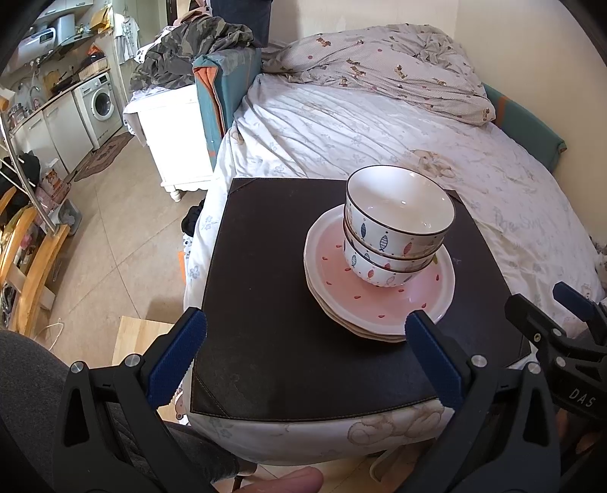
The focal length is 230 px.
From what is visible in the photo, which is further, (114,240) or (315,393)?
(114,240)

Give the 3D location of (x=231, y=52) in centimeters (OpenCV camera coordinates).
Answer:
(-21.1, -55.2, 47.9)

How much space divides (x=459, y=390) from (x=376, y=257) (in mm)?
159

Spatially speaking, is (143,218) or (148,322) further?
(143,218)

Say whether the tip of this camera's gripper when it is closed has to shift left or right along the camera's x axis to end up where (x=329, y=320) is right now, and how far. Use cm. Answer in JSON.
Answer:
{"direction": "right", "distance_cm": 2.8}

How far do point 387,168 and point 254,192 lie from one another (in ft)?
0.787

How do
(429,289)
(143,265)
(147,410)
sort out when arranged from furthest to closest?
(143,265) > (429,289) > (147,410)

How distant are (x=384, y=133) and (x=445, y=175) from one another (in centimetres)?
21.6

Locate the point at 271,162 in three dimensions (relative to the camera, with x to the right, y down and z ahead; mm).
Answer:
(-69, -166, 458)

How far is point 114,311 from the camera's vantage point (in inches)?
26.04

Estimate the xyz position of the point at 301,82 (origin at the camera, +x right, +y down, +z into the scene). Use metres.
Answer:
(-0.019, -0.813, 0.979)

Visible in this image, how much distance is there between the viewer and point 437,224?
0.618ft

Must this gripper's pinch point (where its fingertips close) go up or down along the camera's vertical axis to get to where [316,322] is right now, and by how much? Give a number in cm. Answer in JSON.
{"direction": "down", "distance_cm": 5.6}

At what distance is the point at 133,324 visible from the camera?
1.734ft

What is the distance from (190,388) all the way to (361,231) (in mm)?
243

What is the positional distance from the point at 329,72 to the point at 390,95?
0.331 metres

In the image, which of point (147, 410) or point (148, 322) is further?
point (148, 322)

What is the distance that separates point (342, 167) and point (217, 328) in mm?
383

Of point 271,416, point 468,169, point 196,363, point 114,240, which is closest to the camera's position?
point 271,416

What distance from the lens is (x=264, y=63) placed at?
3.319 feet

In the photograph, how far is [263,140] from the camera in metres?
0.512

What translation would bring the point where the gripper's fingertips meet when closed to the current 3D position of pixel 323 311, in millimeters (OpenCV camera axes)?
(21, 45, 136)

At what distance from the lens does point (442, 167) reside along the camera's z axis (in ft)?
1.634

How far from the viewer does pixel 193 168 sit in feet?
2.905

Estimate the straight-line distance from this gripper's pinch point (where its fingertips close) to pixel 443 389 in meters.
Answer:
0.087

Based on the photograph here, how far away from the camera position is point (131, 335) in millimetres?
507

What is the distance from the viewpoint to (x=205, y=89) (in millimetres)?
438
